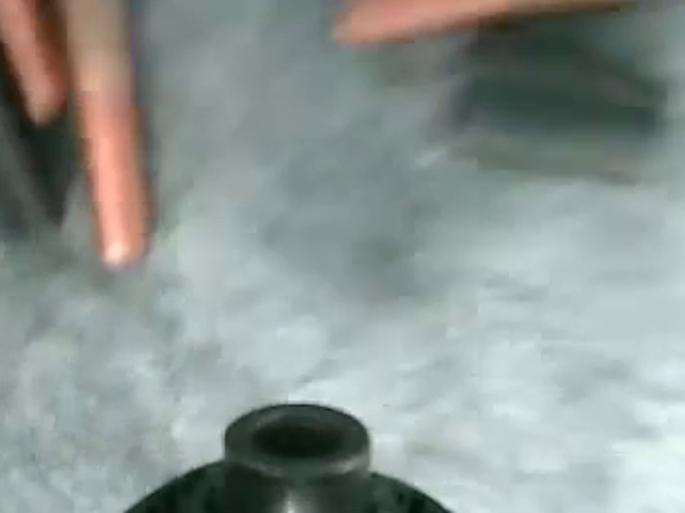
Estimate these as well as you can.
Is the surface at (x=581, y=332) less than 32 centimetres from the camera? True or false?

true

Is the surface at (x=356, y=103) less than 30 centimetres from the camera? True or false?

true

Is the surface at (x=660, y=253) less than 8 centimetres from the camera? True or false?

false

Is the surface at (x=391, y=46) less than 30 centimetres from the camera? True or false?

true

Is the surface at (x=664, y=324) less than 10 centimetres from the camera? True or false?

false

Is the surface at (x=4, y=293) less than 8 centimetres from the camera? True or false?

false

